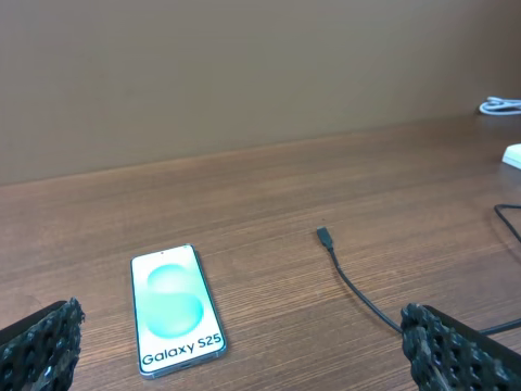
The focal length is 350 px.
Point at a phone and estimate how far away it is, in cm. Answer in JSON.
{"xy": [180, 338], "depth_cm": 29.1}
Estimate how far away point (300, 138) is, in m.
0.694
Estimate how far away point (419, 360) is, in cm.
9.4
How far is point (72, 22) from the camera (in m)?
0.487
